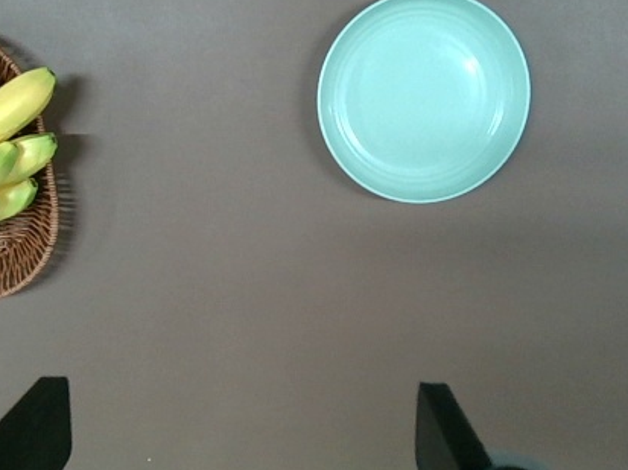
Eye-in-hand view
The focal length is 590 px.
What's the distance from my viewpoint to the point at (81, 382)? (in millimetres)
657 millimetres
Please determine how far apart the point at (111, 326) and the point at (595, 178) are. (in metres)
0.525 metres
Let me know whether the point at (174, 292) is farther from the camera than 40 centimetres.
yep
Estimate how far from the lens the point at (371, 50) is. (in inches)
21.9 inches
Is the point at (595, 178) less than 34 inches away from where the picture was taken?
yep
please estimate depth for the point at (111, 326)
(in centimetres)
63.9 centimetres
